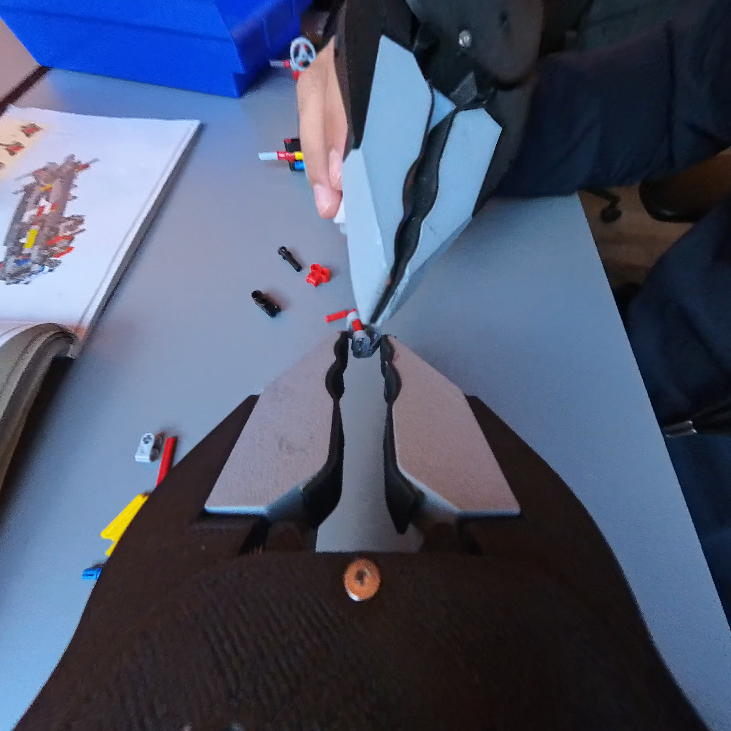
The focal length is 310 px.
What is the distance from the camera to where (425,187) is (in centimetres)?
13.2

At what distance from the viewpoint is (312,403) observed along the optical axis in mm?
92

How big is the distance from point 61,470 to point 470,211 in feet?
0.82

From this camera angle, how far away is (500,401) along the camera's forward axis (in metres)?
0.19

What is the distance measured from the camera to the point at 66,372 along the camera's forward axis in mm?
195

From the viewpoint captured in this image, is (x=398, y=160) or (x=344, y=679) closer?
(x=344, y=679)

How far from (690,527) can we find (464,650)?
0.652ft

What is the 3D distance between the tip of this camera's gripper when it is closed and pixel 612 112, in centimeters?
26.3

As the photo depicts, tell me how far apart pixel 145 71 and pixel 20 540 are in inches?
18.01

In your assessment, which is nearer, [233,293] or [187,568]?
[187,568]

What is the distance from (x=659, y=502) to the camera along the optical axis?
0.16 m

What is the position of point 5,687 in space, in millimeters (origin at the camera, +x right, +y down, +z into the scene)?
(-154, 138, 132)

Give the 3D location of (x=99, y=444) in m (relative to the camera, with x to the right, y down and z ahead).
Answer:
(-0.153, 0.045, 0.176)

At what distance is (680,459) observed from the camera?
192mm

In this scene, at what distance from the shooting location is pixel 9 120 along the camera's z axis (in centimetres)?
30.5

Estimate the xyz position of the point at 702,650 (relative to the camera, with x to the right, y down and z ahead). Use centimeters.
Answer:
(15.1, 12.8, 13.8)

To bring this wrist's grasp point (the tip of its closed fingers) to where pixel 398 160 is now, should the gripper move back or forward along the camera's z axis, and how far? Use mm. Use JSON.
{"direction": "back", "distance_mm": 34}

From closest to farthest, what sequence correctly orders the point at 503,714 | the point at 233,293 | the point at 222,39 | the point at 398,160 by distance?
the point at 503,714 < the point at 398,160 < the point at 233,293 < the point at 222,39

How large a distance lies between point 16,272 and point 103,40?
0.950ft

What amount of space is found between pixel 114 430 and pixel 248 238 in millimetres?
165

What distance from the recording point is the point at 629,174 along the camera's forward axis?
258 millimetres

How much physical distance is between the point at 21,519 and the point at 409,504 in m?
0.21

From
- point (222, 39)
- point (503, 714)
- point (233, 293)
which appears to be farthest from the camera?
point (222, 39)

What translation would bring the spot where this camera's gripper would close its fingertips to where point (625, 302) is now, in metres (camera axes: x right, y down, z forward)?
(0.260, -0.048, 0.154)

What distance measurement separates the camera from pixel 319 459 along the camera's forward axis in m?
0.07

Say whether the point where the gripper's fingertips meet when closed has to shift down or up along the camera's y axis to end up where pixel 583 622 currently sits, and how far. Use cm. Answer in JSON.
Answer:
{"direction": "down", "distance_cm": 5.3}

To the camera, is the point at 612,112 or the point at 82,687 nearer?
the point at 82,687
